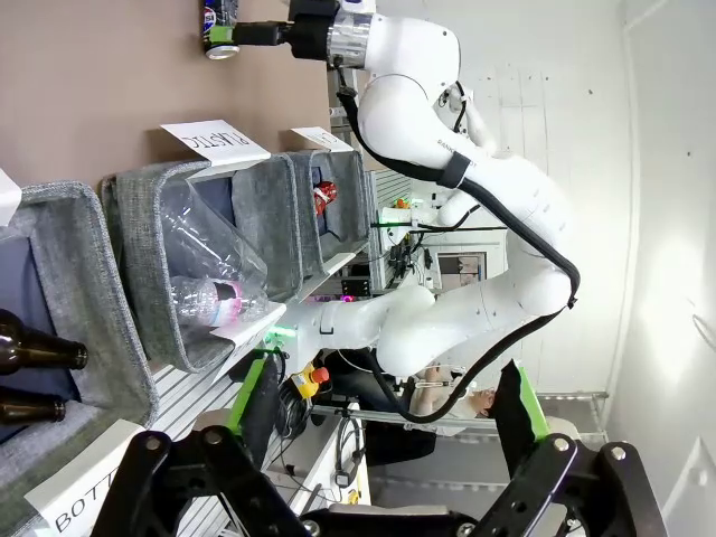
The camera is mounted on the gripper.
How far is the dark can near 219,18 from where the picture was taken (mm)? 487 mm.
How far are the spot at 576,328 and the dark can near 219,18 from each other (mm)? 3576 mm.
Guess how far the spot at 195,79 is from the lens. In mm, please. 505 mm.
What's the z-distance of the spot at 116,301 from the camera (mm)? 299 mm.
please estimate depth for the spot at 43,274
In mm, please. 301 mm.
